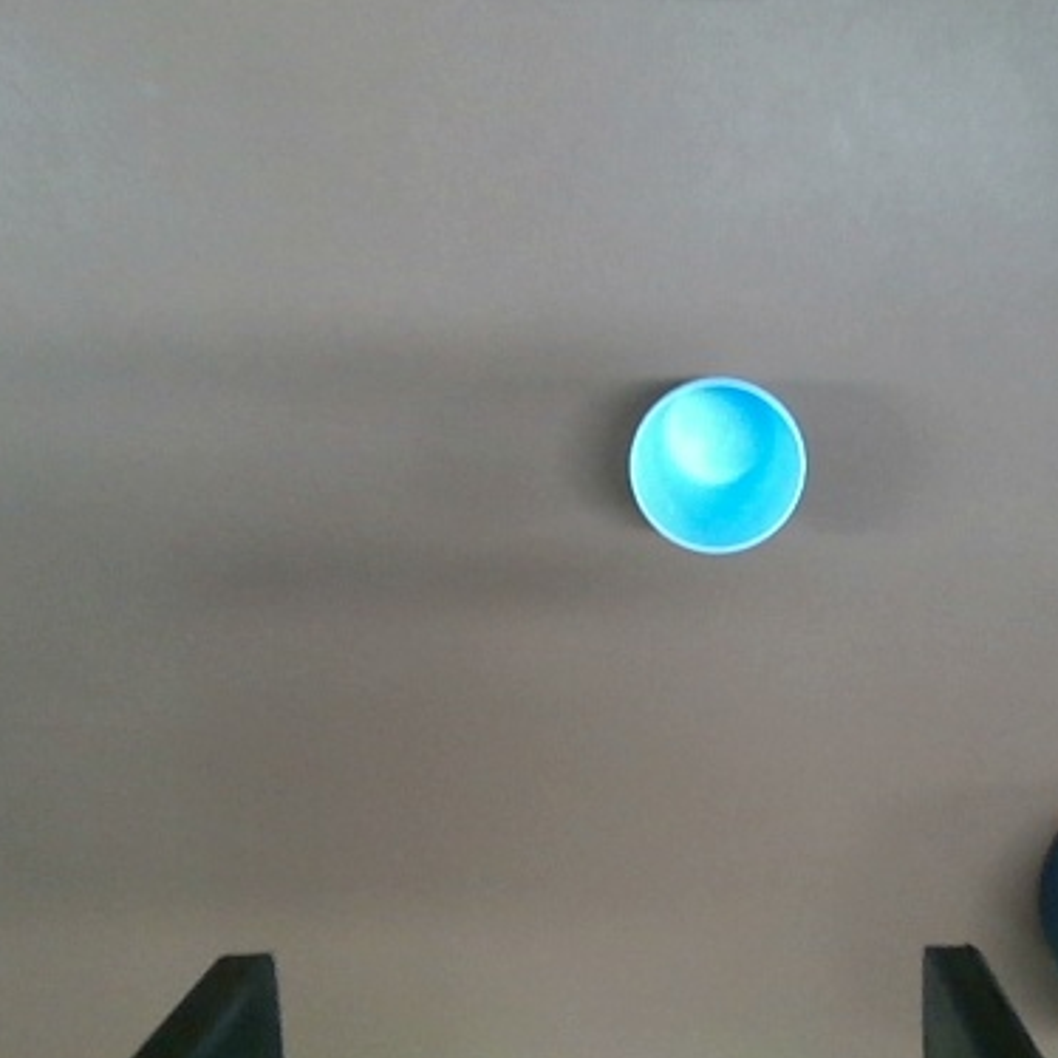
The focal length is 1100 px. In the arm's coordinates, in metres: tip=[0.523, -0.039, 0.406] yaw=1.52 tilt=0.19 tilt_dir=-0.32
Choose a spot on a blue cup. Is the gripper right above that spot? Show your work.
Blue cup: pixel (717, 468)
Going straight down, the gripper lands at: (689, 444)
Offset right in the image ≈ 0.015 m
Offset up in the image ≈ -0.011 m
Image right, in the arm's axes = (cos(yaw), sin(yaw)) = (cos(1.52), sin(1.52)) = (0.051, 0.999)
Image up, in the arm's axes = (-sin(yaw), cos(yaw)) = (-0.999, 0.051)
Move = offset right × image right + offset up × image up = 0.015 × (0.051, 0.999) + (-0.011) × (-0.999, 0.051) = (0.012, 0.014) m
Target = tip + move = (0.523, -0.039) + (0.012, 0.014) = (0.535, -0.025) m
Length of the move = √(0.012² + 0.014²) = 0.018 m
Lined up (within 0.02 m)? 0.018 < 0.02, so yes
